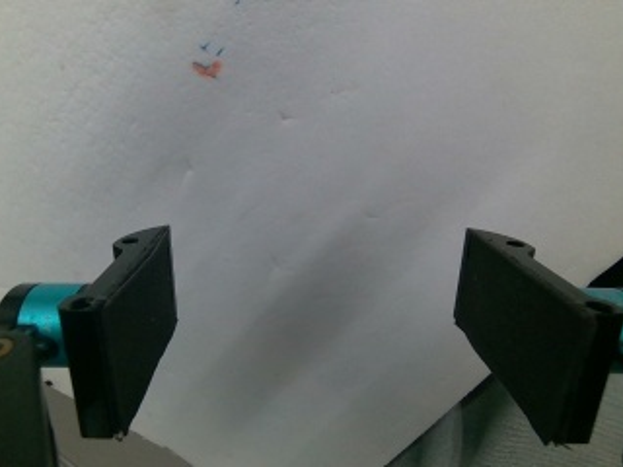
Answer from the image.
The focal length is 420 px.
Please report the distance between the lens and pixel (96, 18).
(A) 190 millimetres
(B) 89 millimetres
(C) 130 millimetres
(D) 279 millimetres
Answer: (C)
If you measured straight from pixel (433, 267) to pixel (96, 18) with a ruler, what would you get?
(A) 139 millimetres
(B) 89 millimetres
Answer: (A)
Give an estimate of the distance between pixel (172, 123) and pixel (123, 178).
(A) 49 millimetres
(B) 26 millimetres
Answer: (B)
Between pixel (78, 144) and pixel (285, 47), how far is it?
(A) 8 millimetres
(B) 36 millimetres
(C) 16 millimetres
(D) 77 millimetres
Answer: (D)
